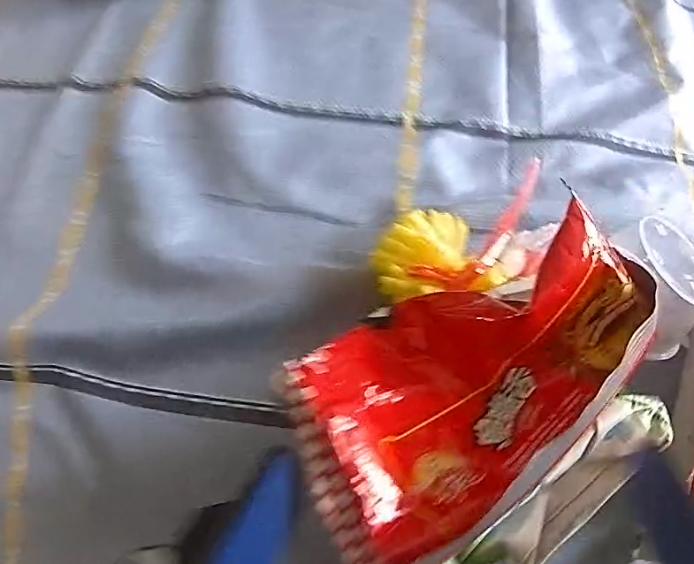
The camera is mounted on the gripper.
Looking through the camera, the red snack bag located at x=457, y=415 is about one hundred nineteen millimetres away.
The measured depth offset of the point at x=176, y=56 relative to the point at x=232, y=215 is thirty-seven millimetres.
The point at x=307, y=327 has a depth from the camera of two hundred eleven millimetres.
